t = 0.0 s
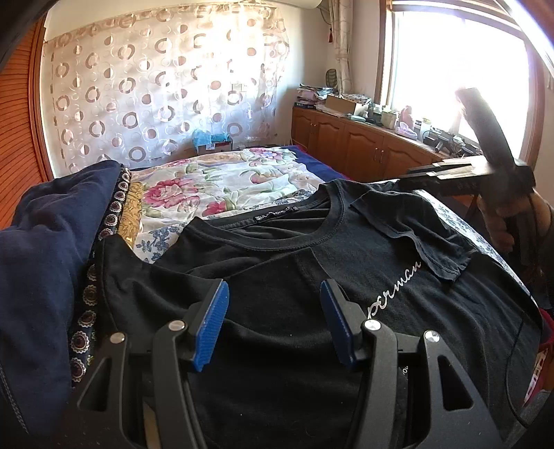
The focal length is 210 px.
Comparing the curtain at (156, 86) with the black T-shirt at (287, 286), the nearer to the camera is the black T-shirt.
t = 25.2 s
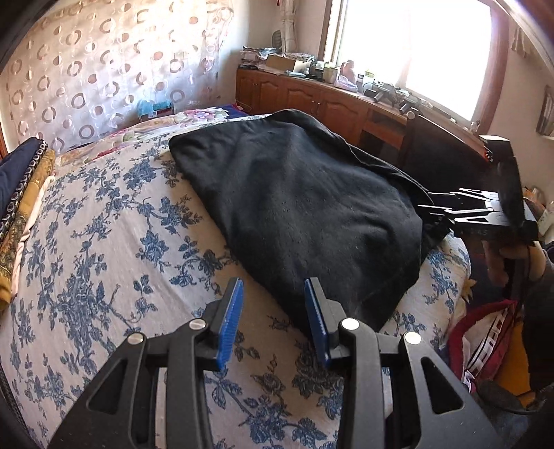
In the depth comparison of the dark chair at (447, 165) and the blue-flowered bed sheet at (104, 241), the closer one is the blue-flowered bed sheet.
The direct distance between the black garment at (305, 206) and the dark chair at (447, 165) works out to 27.8 inches.
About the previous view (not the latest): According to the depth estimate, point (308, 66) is 67.6 inches from the camera.
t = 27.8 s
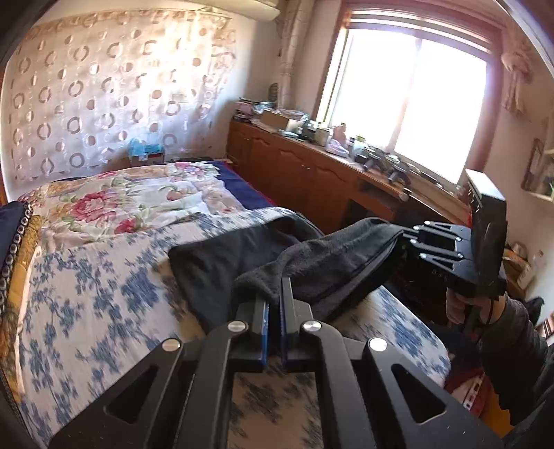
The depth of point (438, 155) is 44.9 inches.
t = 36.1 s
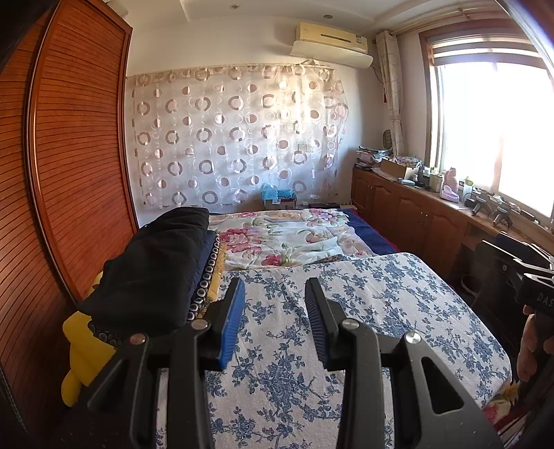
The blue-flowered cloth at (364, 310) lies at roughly 13.9 inches from the camera.
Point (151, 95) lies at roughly 59.1 inches from the camera.
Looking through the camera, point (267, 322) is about 13.4 inches away.
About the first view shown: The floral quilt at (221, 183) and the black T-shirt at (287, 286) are 33.4 inches apart.
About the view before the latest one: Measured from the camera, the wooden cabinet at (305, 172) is 57.8 inches away.
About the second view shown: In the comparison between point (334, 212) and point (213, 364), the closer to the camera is point (213, 364).
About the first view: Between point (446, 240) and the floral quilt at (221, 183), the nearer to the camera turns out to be point (446, 240).
